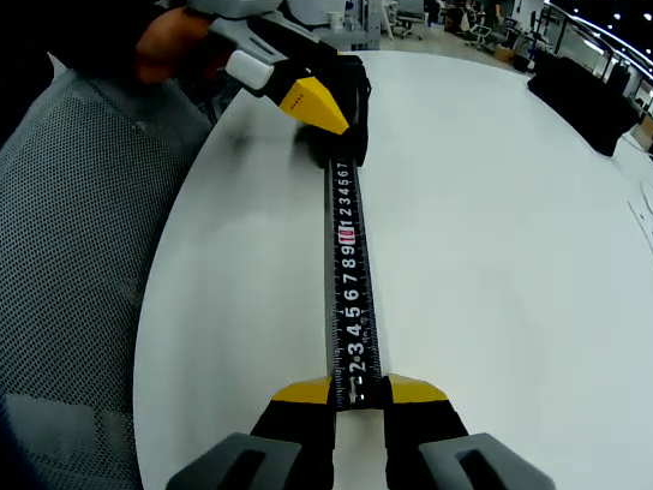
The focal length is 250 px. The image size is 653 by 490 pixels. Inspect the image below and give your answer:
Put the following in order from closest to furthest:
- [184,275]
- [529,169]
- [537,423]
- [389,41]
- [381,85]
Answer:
1. [537,423]
2. [184,275]
3. [529,169]
4. [381,85]
5. [389,41]

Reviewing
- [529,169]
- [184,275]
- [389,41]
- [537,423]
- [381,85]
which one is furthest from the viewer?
[389,41]

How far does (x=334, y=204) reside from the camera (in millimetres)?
171

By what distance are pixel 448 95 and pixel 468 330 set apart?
32.3cm

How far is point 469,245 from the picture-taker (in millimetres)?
160

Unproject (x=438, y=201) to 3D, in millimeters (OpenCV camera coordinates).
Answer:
(87, -35, 183)

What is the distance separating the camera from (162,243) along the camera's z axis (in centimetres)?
19.1

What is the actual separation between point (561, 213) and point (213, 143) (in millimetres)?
383

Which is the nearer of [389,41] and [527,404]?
[527,404]

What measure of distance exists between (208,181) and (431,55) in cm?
52.5

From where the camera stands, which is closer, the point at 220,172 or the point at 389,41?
the point at 220,172

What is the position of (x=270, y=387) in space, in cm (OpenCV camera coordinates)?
(-3.3, 7.9, 12.5)

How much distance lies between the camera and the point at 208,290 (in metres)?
0.162

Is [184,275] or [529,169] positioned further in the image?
[529,169]

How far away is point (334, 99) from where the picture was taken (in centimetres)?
16.5

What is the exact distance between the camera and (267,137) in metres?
0.253

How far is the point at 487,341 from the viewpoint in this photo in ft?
0.405

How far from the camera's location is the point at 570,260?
0.141 m

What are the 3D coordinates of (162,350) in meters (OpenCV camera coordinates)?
(-0.117, 0.071, 0.141)

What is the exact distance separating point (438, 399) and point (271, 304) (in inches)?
4.31

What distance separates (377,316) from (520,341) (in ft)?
0.319

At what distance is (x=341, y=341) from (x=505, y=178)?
0.693 ft

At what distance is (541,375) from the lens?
103 mm
